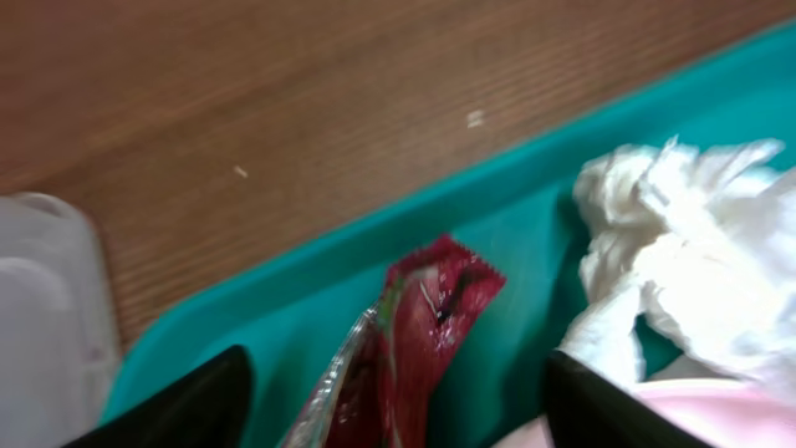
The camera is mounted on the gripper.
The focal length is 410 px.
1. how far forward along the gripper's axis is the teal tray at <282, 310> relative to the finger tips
5.0 cm
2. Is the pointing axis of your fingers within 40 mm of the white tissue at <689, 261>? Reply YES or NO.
NO
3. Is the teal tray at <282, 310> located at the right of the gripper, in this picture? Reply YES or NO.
NO
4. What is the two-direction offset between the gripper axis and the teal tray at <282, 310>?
4.2 cm left, 2.2 cm down
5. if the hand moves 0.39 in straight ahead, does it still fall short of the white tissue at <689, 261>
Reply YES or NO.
YES
